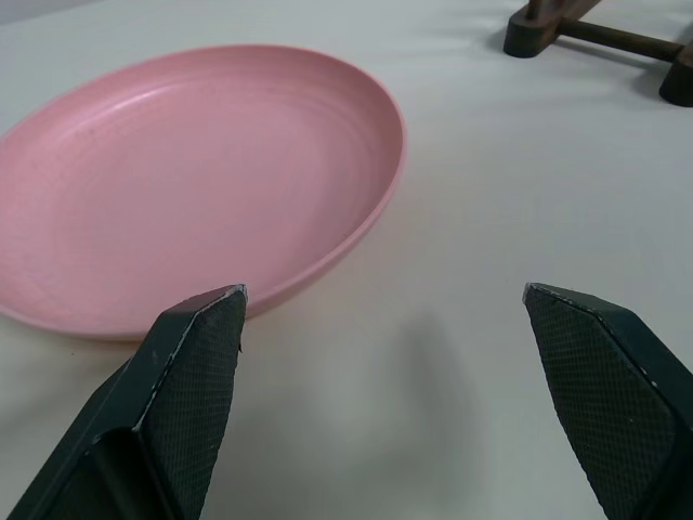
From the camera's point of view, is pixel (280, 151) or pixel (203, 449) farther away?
I'd go with pixel (280, 151).
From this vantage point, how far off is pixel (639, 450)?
0.064 meters from the camera.
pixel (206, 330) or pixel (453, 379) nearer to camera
That's pixel (206, 330).
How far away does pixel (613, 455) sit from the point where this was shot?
The depth is 0.070 meters.
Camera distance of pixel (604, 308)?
Roughly 0.078 meters from the viewpoint.
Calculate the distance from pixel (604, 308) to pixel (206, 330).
Around 0.073 meters.
